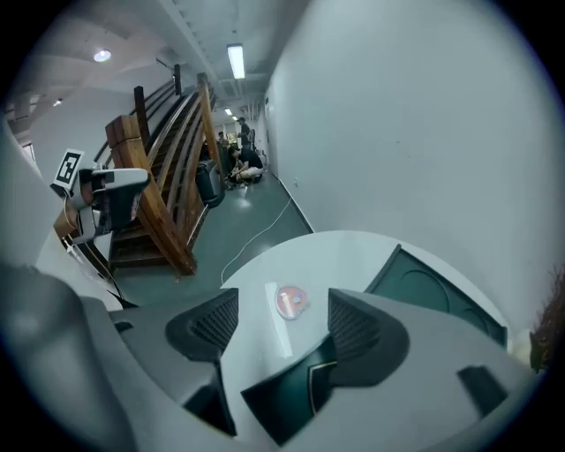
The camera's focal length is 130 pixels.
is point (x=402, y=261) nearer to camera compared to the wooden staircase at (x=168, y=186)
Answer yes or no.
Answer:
Yes.
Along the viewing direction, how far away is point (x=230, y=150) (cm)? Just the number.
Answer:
282.8
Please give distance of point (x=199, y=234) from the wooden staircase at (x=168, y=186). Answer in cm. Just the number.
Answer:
73.7
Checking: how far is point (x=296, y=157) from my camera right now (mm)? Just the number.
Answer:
1401
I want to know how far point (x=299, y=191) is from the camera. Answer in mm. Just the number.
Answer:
1516
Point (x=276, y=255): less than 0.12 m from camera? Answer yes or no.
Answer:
No.
